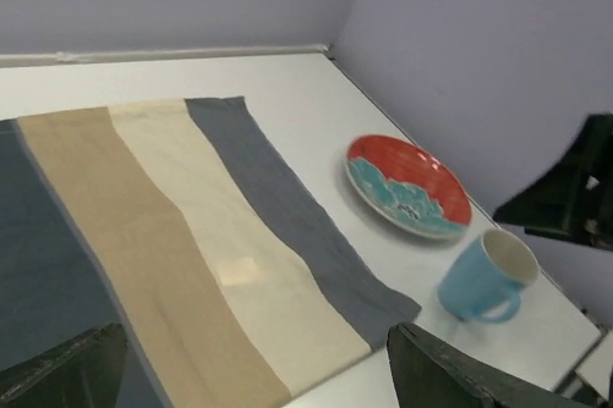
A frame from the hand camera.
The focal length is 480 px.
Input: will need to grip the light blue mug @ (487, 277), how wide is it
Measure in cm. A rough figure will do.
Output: About 8 centimetres
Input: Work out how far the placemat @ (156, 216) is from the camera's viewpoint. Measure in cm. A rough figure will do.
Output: About 52 centimetres
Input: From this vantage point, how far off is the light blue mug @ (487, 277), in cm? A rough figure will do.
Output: About 55 centimetres
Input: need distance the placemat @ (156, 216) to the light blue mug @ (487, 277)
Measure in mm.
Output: About 382 millimetres
